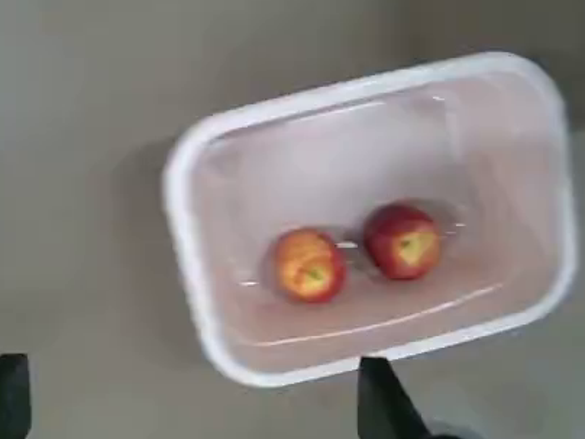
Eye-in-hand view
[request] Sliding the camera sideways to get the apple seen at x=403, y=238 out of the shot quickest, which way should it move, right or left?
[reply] left
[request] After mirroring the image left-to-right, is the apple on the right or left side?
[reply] left
